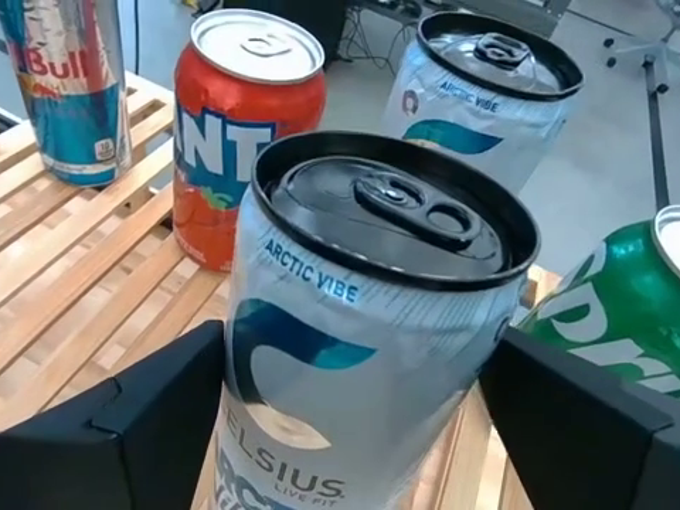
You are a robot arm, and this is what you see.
(1) Am I supposed to move up or down in my camera frame to point at the red Fanta can near (245, 128)?
Solution: Up.
(2) Determine how far the end effector tips are from the green Sprite can near (656, 326). A rough figure will do.
Solution: 11cm.
(3) For alignment with the blue Red Bull can near (75, 85), how much vertical motion in the tool frame does the gripper need? A rough figure will do.
Solution: 6cm up.
